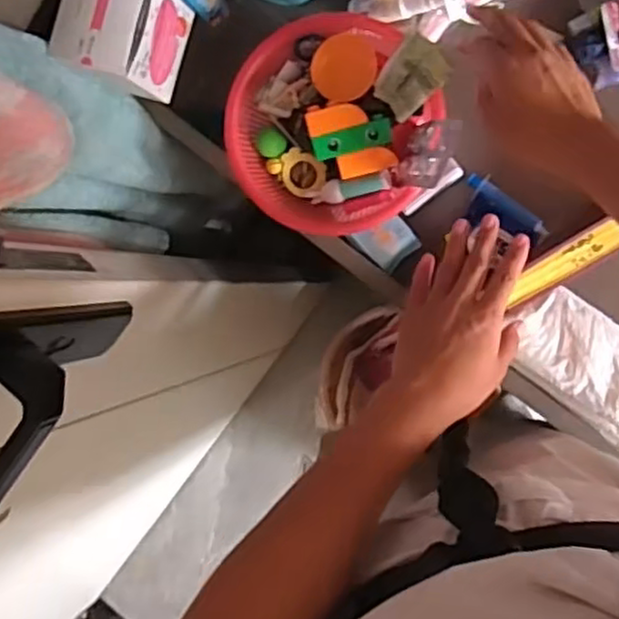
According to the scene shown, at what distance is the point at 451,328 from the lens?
0.511m

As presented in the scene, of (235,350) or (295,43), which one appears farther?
(235,350)

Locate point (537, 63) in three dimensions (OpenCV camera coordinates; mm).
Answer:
(156, -168, 471)

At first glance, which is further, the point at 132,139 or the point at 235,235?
the point at 235,235

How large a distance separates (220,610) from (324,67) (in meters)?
0.416

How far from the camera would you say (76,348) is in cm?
52.5

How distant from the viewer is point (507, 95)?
0.480 m

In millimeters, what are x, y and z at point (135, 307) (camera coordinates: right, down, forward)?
(-138, -3, 588)

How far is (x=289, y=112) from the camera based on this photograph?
593 millimetres

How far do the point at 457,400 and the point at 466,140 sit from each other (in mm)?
241

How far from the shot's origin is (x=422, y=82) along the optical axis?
0.543 m

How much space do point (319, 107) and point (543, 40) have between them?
178mm

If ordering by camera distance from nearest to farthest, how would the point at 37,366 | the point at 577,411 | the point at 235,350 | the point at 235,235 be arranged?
the point at 37,366
the point at 577,411
the point at 235,350
the point at 235,235

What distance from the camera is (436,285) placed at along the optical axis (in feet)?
1.778

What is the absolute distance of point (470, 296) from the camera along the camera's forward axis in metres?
0.523

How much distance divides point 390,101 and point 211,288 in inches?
10.56

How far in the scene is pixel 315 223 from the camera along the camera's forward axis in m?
0.614

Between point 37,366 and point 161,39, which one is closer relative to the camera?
point 37,366

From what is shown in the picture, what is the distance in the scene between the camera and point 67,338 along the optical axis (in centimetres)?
50.9

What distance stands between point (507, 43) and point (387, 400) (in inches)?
10.59

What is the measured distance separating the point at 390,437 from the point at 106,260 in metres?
0.254

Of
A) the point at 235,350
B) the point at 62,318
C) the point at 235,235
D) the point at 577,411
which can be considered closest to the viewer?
the point at 62,318

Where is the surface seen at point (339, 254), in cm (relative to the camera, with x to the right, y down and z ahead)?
(2.6, -4.8, 61.6)
